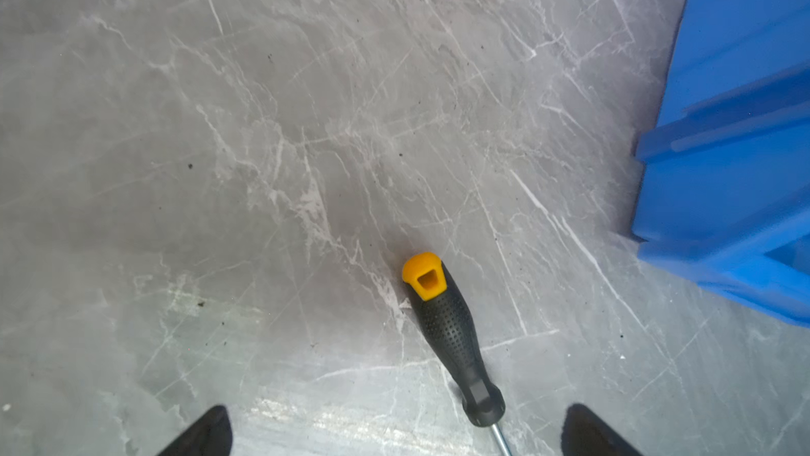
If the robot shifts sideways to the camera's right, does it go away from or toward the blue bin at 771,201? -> toward
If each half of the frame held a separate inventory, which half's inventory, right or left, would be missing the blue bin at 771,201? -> left
